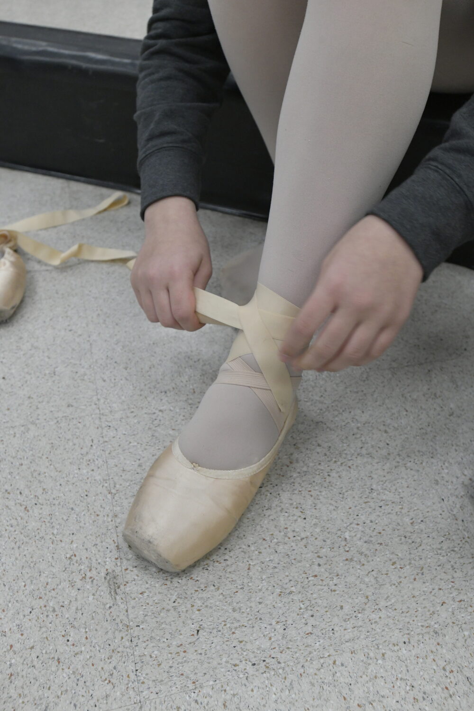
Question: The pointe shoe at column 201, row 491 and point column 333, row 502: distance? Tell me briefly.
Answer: Somewhere around 12.6 cm.

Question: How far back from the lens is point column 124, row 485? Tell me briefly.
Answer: Around 74.1 cm.

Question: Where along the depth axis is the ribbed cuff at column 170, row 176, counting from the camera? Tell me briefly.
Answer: The depth is 72.6 cm.

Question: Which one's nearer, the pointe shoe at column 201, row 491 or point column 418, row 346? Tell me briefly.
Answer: The pointe shoe at column 201, row 491, I think.

